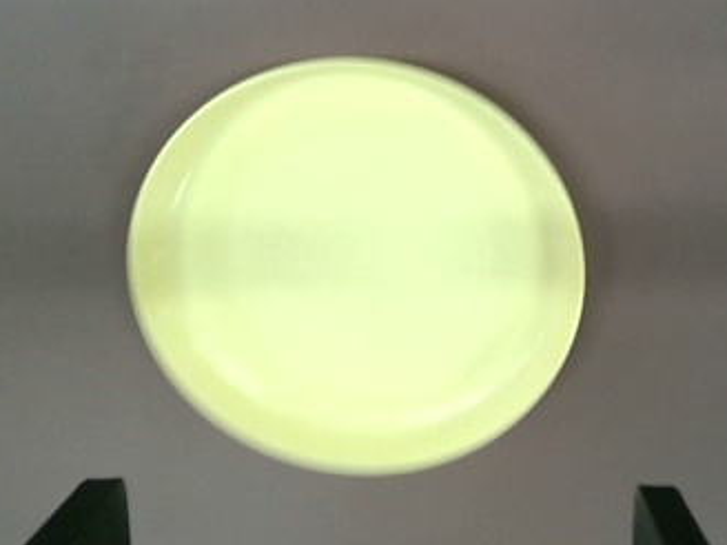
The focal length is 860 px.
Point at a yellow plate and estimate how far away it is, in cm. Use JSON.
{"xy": [355, 258], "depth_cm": 36.1}
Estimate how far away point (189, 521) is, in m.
0.414
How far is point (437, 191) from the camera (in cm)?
34.9
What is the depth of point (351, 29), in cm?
33.0
